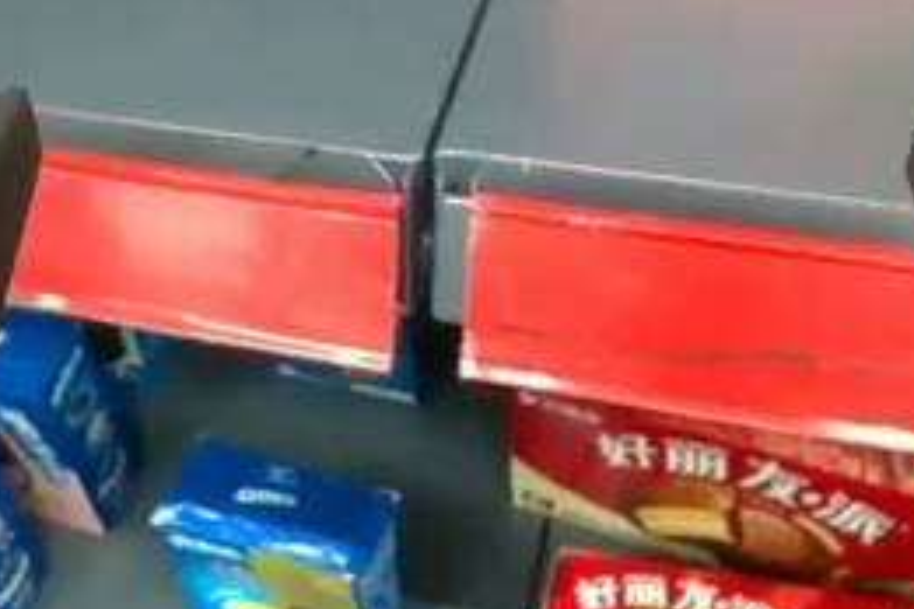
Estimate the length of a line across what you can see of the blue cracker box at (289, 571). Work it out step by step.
Actual span ≈ 11.5 cm
Opposite edges: (162, 535), (401, 603)
Span in pixels = √((401 - 162)² + (603 - 535)²) = 248 px
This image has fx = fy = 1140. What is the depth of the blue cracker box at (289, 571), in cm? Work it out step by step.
Depth = focal length × actual span / span in pixels = 1140 × 11.5 / 248 = 52.9 cm
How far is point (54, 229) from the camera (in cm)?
27.3
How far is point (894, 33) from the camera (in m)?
0.266
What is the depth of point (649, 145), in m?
0.245
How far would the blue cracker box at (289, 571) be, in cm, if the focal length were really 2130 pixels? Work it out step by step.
Depth = focal length × actual span / span in pixels = 2130 × 11.5 / 248 = 98.8 cm
